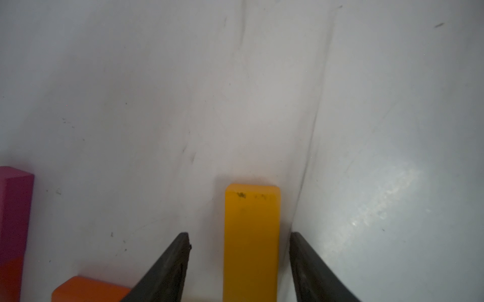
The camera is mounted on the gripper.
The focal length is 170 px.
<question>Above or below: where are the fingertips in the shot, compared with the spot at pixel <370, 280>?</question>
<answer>In the shot, the fingertips are above the spot at pixel <370, 280>.</answer>
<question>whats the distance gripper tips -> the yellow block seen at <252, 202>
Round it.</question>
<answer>About 3 cm from the yellow block seen at <252, 202>.</answer>
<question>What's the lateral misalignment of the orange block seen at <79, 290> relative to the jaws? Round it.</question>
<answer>It comes to 11 cm left.</answer>
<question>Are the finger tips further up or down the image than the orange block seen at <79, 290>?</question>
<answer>In the image, the finger tips appear further up.</answer>
